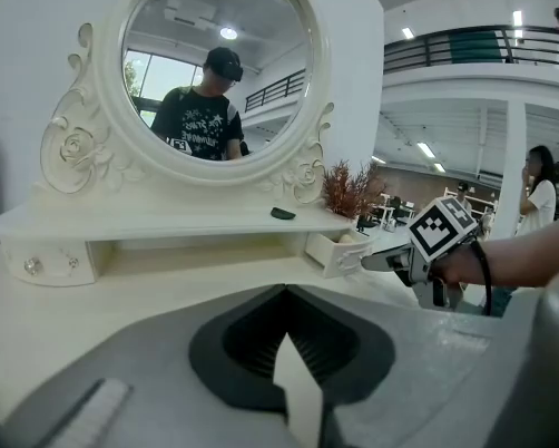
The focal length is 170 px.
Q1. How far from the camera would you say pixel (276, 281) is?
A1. 0.312 metres

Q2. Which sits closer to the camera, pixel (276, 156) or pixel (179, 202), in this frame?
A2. pixel (179, 202)

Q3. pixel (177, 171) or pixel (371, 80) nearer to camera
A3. pixel (177, 171)

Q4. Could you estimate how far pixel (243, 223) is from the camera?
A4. 0.306 metres

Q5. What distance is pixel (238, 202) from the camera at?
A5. 0.376 metres

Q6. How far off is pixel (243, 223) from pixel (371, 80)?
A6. 0.781 metres

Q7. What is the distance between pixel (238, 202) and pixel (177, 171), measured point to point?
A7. 0.147 metres

